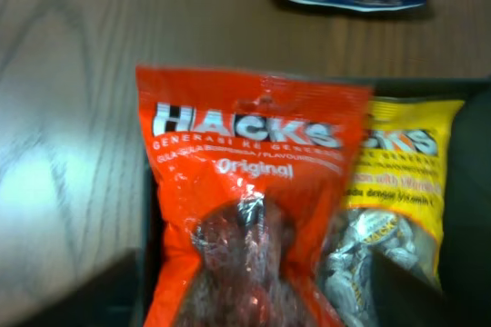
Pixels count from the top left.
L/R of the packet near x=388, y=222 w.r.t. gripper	right
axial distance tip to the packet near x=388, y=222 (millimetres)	61
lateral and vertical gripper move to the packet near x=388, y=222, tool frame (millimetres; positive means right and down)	[76, 25]
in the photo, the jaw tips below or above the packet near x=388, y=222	below
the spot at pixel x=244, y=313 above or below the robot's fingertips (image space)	below
